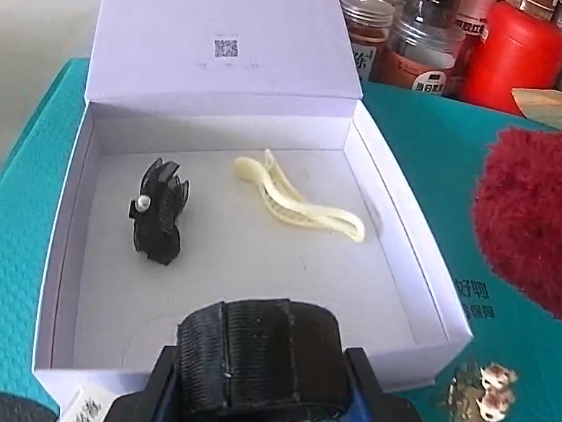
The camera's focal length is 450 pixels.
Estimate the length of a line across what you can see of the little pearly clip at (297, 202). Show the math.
True size ≈ 9.3 cm
Edge pixels: (238, 158), (334, 230)
Size in pixels = √((334 - 238)² + (230 - 158)²) = 120 px
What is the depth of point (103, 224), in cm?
31.0
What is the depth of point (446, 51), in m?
0.410
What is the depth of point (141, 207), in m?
0.280
